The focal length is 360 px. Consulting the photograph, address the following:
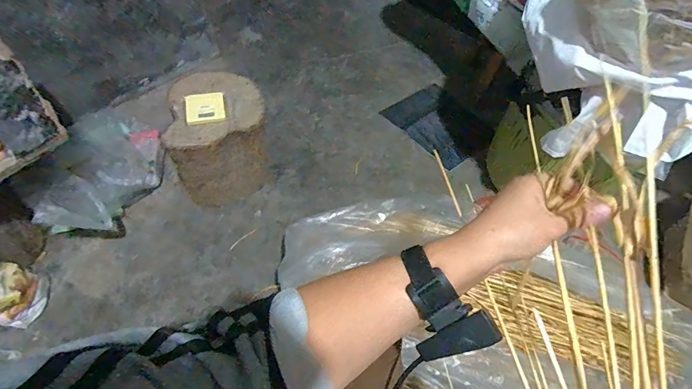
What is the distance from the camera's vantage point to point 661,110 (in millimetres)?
587

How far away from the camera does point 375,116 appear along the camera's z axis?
1173mm

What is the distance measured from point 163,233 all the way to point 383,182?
1.957 feet

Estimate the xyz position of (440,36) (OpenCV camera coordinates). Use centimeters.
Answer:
(33.9, -56.6, 128.6)

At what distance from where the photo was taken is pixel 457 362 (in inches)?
27.45

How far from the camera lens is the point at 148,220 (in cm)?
89.8

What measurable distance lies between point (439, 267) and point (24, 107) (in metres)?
0.728

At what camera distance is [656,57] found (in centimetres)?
52.8

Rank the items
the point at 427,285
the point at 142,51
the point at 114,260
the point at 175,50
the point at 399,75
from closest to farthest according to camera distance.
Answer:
the point at 427,285 < the point at 114,260 < the point at 142,51 < the point at 175,50 < the point at 399,75

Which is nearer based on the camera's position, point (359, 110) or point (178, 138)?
point (178, 138)

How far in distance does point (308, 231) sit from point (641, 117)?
2.111 ft

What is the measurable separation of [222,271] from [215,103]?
1.284 feet

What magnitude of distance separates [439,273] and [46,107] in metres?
0.710

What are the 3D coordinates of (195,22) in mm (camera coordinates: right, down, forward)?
(-489, -560, 1172)

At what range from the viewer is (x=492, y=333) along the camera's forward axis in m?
0.305

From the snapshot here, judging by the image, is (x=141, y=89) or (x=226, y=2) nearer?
(x=141, y=89)

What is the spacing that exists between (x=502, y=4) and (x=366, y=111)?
49.3 centimetres

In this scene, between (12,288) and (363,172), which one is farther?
(363,172)

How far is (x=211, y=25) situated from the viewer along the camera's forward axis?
1223mm

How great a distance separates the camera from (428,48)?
52.06 inches

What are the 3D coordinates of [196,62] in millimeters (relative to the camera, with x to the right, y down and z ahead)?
(-512, -451, 1234)

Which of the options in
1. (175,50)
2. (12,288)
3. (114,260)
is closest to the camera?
(12,288)

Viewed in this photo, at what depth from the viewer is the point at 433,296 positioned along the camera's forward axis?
303 mm
